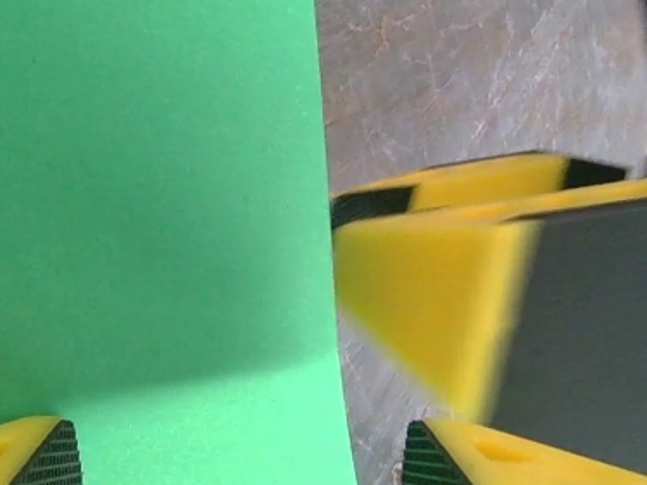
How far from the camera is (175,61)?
85 mm

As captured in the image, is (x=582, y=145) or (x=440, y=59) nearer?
(x=440, y=59)

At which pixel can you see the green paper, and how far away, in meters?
(33, 90), 0.078 meters

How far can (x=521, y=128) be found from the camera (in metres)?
0.32

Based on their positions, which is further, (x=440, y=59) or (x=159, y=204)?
(x=440, y=59)

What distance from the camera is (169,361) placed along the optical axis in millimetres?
97

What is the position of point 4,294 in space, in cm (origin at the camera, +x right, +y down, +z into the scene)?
(-4.1, 0.7, 8.3)

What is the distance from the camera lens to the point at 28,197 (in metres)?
0.08

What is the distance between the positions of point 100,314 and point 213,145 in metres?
0.03

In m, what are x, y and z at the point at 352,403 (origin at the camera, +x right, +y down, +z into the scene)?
(0.009, 0.053, 0.232)

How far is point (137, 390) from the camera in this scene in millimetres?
96

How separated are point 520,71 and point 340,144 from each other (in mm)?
141

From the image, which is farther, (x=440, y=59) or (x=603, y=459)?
(x=440, y=59)

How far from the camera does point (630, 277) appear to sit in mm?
111

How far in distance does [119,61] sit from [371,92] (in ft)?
0.45

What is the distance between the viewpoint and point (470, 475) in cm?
7.7

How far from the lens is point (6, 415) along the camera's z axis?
88mm
